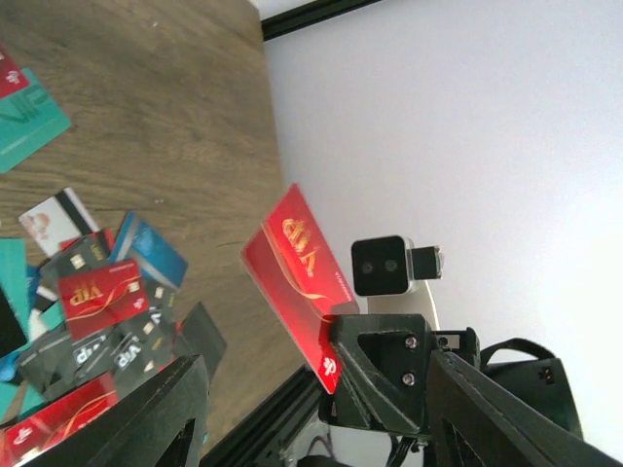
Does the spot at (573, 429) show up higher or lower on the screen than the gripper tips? lower
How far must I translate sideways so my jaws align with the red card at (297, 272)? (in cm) 0.9 cm left
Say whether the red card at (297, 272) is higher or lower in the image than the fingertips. higher
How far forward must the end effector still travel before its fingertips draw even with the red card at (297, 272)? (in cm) around 7.3 cm
